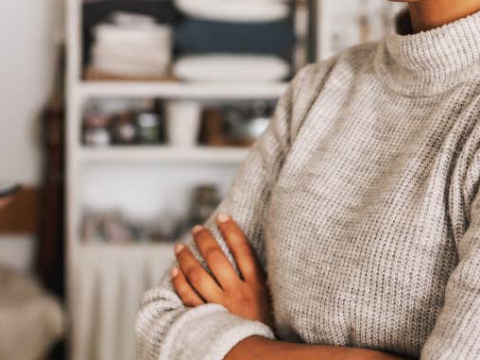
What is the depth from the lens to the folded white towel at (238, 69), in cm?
333.0
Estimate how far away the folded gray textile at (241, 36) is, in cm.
333.6
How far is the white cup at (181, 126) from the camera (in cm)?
336.1
